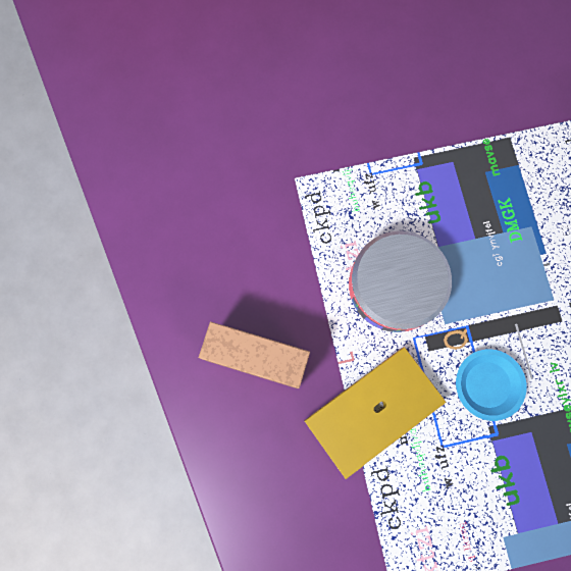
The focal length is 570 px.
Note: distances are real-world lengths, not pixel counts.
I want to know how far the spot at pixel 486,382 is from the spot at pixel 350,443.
132 millimetres
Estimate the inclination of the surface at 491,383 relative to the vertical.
90°
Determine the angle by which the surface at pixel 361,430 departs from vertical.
90°
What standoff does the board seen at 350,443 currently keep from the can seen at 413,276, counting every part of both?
13 millimetres
